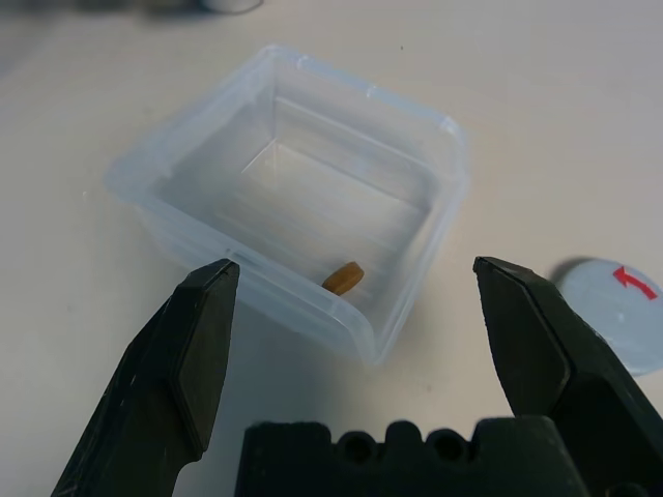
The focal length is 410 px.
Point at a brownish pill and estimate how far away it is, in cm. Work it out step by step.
Location: (344, 278)
Edges: (329, 291), (360, 266)
Apparent span = √((360 − 329)² + (291 − 266)²) = 40 px
Physical span ≈ 1.8 cm
Depth = focal length × physical span ÷ apparent span = 410 × 1.8 ÷ 40 = 18.4 cm
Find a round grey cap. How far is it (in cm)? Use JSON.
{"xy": [612, 322], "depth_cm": 17.9}
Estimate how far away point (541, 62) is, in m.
0.270
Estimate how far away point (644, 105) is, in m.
0.255
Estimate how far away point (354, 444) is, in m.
0.063
